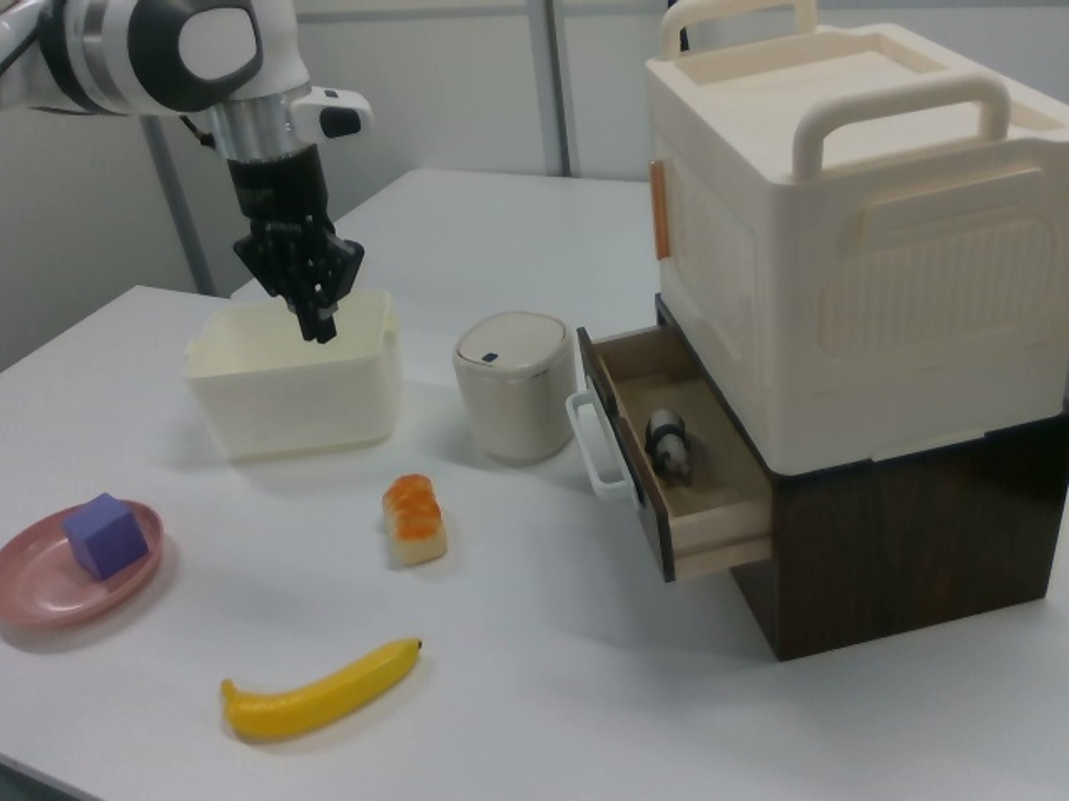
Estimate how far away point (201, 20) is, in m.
0.70
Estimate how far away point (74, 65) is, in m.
0.71
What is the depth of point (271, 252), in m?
0.89
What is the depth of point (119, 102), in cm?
72.4
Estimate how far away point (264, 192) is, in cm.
83.1
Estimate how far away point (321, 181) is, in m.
0.86
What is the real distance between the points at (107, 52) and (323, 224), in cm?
22.5
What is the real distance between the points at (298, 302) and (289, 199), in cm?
11.5
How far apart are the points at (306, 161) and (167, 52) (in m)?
0.16
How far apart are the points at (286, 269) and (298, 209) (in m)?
0.08
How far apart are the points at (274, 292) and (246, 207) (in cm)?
9.7
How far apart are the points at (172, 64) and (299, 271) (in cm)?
22.7
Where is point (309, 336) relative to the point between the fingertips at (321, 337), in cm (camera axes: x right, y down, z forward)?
-1.0, -0.1, -0.3
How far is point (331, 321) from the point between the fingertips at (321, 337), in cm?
2.8
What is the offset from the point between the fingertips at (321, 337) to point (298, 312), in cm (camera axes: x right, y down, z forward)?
-1.7, -2.2, -1.9
